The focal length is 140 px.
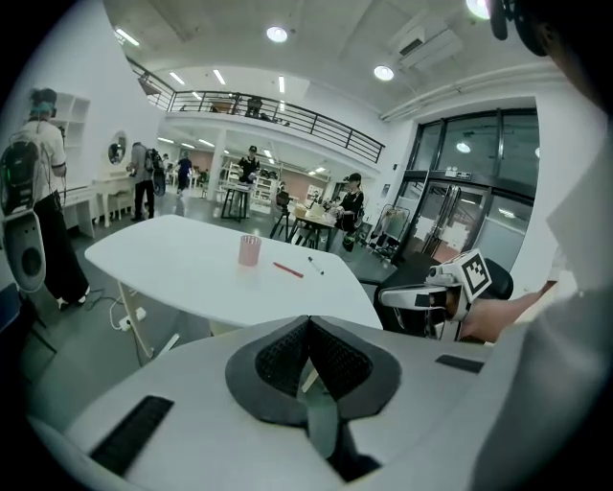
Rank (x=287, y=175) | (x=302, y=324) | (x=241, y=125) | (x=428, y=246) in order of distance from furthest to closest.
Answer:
(x=287, y=175), (x=241, y=125), (x=428, y=246), (x=302, y=324)

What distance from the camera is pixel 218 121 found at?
3221 millimetres

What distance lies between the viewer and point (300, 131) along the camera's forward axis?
3792mm

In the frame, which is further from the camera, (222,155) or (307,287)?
(222,155)

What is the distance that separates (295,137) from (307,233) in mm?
3566

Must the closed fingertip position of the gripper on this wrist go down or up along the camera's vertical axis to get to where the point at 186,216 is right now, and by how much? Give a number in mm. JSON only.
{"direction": "up", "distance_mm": 651}

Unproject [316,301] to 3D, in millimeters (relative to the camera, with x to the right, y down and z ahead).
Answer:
(31, 204, 490)

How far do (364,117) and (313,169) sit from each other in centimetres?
279.1

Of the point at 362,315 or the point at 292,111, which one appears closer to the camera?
the point at 362,315

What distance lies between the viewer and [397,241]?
11.854 ft

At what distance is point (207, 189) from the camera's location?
13.020 ft

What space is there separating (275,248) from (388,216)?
4.145 metres

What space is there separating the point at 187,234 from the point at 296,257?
0.577m

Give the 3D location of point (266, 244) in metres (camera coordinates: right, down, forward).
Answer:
(-0.231, 0.001, 0.798)

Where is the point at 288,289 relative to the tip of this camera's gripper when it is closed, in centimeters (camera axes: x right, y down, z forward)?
(-7.7, 11.1, 39.9)

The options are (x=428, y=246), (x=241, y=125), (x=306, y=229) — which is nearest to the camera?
(x=306, y=229)

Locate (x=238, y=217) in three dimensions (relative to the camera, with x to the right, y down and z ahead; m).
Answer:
(-1.610, -0.626, 3.174)

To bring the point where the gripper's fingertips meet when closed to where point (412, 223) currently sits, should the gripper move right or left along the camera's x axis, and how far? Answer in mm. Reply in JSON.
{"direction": "right", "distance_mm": 2734}

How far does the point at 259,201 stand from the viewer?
4.858 m

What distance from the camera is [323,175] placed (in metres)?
5.927

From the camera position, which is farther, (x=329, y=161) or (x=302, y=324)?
(x=329, y=161)

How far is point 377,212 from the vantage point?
4348 mm

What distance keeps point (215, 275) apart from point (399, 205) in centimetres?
477.1

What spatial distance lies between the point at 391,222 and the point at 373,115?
4.032 m

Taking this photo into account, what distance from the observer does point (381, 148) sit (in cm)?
448.2

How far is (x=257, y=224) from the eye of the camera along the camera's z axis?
11.259 feet

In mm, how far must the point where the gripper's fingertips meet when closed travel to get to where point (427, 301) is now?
189
